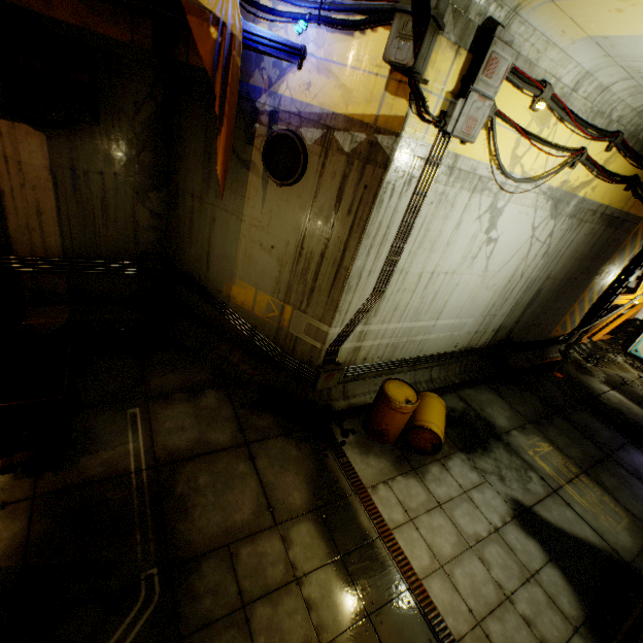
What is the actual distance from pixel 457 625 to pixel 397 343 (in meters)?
4.82

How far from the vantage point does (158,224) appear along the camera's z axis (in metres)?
7.02

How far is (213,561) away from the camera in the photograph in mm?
4443

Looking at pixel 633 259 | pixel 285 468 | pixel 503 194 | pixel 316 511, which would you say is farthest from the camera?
pixel 633 259

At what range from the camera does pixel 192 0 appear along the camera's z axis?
12.7 ft

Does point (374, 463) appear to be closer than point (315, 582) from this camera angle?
No

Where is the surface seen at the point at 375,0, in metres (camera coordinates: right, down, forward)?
(0.66, -3.93, 4.05)

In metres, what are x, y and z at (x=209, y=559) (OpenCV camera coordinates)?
(-1.51, 3.21, 4.45)

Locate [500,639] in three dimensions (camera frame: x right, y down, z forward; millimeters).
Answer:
(2507, 4457, 4621)

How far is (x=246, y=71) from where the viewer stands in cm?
513

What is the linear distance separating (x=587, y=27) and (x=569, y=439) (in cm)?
893

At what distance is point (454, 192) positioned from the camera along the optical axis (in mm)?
5654

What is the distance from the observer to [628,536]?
6.73 meters

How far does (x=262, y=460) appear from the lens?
587 centimetres

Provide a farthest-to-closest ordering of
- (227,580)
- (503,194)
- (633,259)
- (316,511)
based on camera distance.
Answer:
(633,259)
(503,194)
(316,511)
(227,580)

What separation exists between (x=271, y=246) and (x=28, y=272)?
4.85 m

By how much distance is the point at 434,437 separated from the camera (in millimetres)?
6665

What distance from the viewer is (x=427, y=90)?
435 centimetres

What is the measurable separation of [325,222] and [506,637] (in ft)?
22.0

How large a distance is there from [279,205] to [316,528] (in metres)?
5.34

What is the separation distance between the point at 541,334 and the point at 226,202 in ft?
36.9

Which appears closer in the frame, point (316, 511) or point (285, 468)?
point (316, 511)

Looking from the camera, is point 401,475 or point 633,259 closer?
point 401,475
